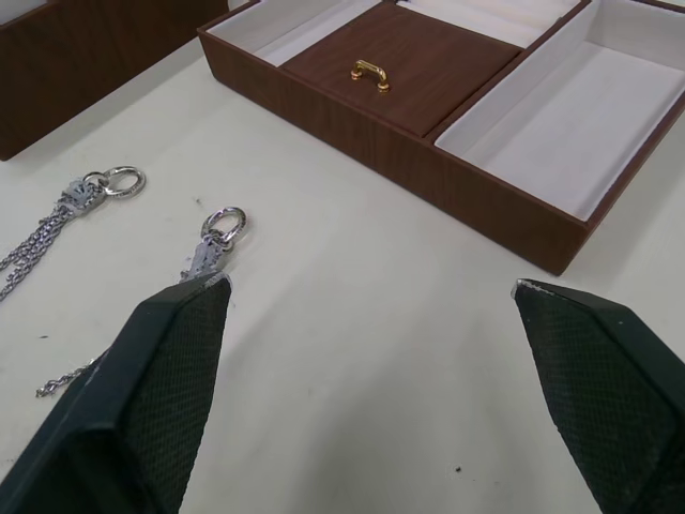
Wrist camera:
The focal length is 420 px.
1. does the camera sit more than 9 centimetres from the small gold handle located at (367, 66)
yes
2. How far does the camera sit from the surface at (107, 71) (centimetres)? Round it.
23 centimetres
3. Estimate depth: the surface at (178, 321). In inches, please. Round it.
3 inches
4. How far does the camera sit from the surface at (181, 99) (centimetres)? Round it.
24 centimetres
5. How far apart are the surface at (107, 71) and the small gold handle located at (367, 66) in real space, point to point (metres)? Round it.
0.15 metres
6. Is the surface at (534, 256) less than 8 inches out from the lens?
yes
